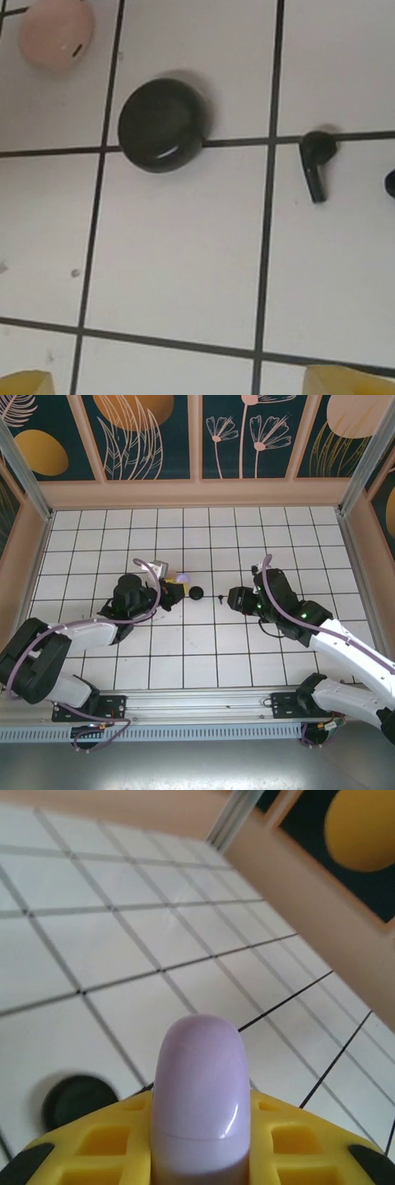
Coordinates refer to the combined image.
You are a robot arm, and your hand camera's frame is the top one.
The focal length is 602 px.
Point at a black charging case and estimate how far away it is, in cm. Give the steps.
Position in the image: (166, 125)
Edges: (130, 159), (197, 92)
Apparent size = √((197 - 130)² + (159 - 92)²) = 95 px
Physical size ≈ 4.8 cm
Depth = focal length × physical size / apparent size = 602 × 4.8 / 95 = 30.4 cm
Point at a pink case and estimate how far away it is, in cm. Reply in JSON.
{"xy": [53, 29], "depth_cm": 35.4}
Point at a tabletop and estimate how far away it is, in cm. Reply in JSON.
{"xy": [394, 5], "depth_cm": 27.5}
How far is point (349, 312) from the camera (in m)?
0.253
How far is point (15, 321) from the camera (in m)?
0.341
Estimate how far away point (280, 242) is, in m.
0.276
